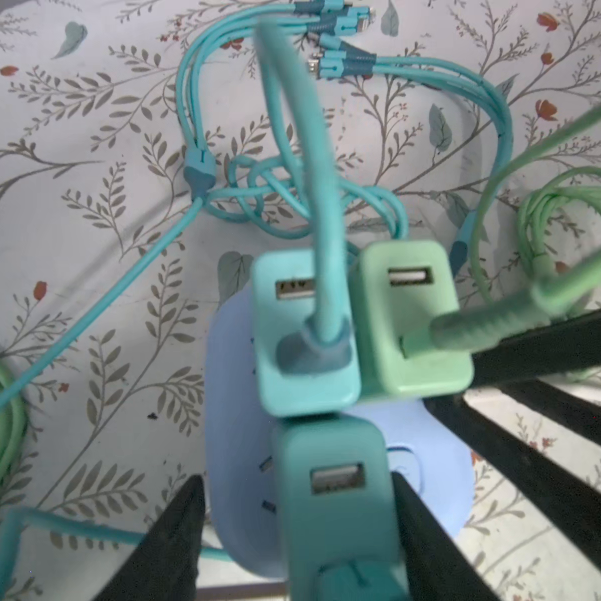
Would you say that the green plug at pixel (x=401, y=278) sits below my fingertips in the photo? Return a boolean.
False.
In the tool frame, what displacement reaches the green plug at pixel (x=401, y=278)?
In gripper coordinates, the offset from the fingertips to the green plug at pixel (x=401, y=278) is 2.9 centimetres right, 5.3 centimetres up and 2.0 centimetres forward.
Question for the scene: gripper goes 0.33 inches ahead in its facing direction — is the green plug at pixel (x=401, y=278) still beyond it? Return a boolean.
True
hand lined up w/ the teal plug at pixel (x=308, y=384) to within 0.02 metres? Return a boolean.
False
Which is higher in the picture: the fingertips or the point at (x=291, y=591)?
In the picture, the fingertips appear higher than the point at (x=291, y=591).
